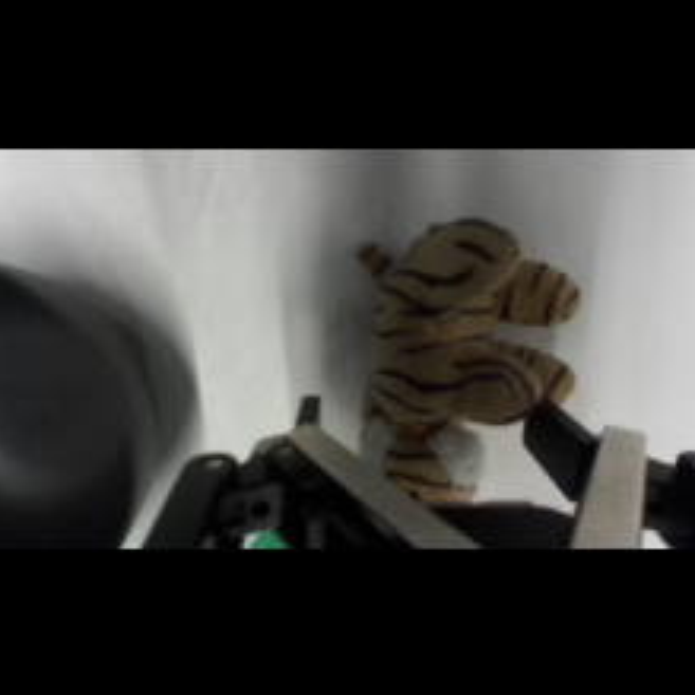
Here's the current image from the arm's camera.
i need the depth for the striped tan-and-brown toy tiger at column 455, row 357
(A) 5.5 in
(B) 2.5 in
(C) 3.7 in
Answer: A
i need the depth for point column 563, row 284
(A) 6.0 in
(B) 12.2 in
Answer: A
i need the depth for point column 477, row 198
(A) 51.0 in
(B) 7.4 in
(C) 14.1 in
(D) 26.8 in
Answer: B
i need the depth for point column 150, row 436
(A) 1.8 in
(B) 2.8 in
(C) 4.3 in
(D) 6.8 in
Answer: D
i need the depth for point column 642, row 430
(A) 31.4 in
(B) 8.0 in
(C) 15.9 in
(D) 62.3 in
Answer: B
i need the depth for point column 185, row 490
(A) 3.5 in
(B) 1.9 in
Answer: A
